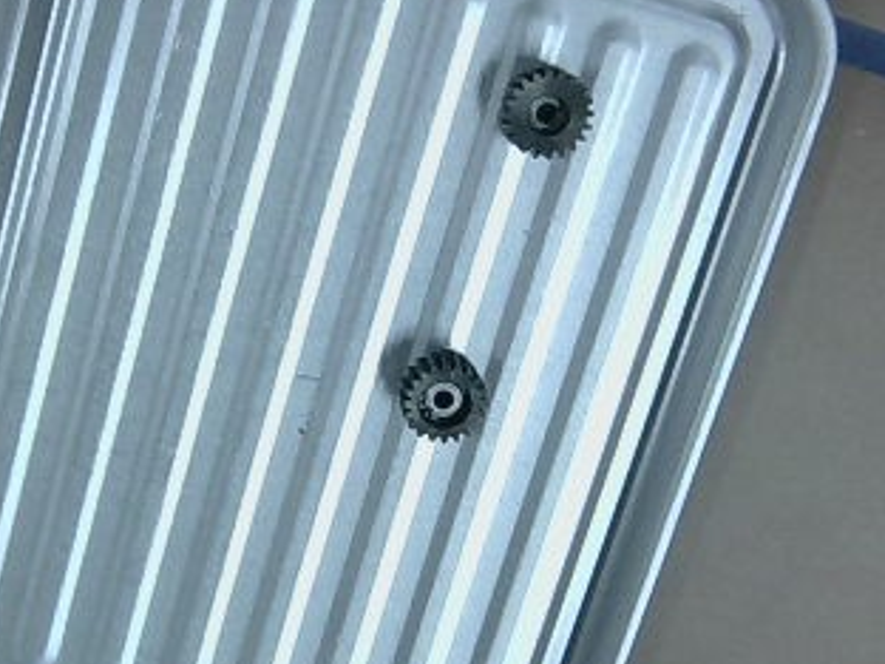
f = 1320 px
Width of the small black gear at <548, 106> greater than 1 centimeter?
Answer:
yes
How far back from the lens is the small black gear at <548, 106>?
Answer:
around 31.7 centimeters
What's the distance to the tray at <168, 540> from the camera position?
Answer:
around 34.8 centimeters
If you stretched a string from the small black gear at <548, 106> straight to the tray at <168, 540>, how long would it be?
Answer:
around 14.9 centimeters
